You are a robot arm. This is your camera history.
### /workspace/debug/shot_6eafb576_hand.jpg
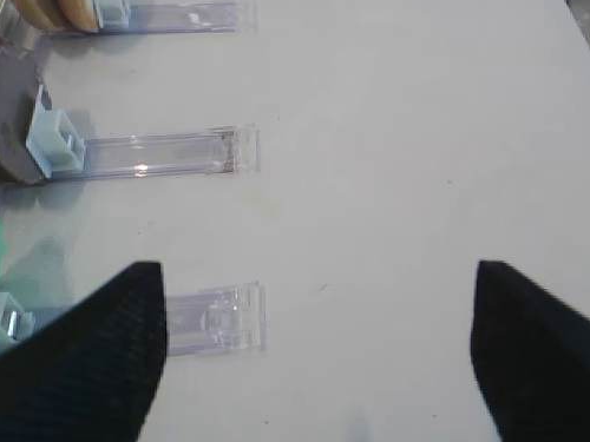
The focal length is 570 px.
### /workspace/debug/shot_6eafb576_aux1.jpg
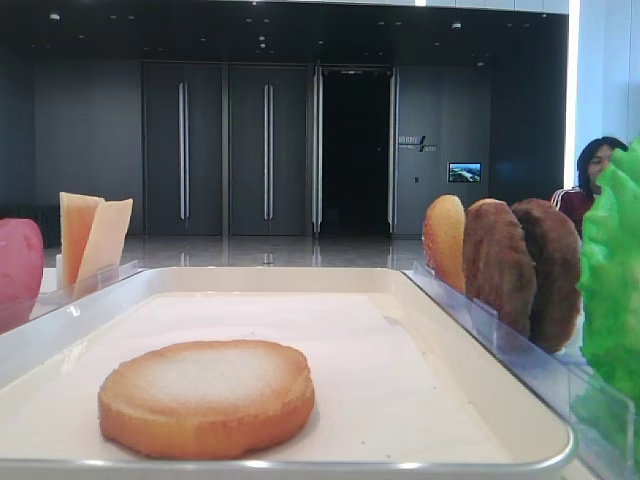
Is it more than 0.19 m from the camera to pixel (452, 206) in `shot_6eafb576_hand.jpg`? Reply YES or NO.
YES
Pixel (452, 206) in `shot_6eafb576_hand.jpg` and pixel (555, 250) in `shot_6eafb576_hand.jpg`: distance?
Best guess: 0.07 m.
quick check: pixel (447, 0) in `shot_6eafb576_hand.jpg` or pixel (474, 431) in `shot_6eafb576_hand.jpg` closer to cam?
That's pixel (474, 431) in `shot_6eafb576_hand.jpg`.
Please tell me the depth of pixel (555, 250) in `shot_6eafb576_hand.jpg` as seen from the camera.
The depth is 0.36 m.
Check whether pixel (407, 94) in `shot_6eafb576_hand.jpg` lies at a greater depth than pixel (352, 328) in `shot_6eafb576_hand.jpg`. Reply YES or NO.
YES
